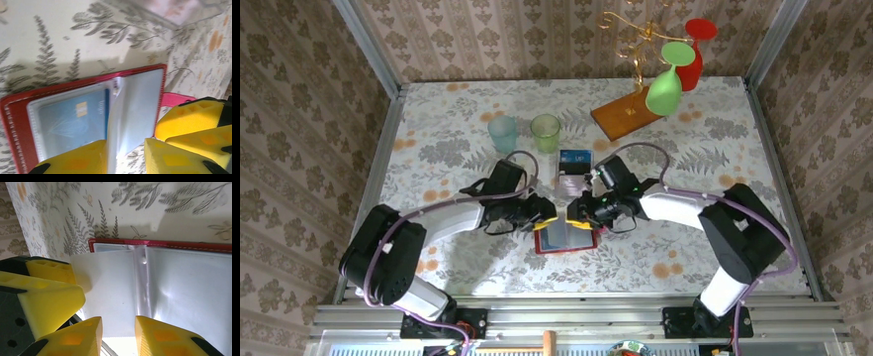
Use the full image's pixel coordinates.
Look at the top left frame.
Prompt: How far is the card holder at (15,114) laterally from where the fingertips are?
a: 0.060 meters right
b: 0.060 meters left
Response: b

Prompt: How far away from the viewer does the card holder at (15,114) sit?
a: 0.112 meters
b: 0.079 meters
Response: b

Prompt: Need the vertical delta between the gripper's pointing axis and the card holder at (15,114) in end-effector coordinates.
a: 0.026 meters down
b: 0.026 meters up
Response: b

